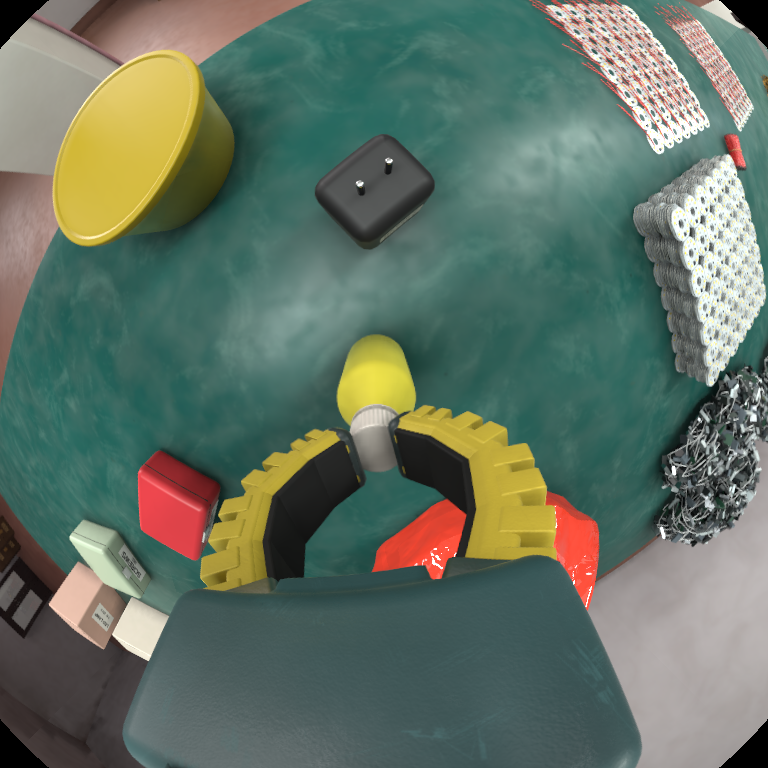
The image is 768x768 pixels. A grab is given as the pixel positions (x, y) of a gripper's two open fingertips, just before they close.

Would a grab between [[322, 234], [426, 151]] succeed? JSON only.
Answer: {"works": true}

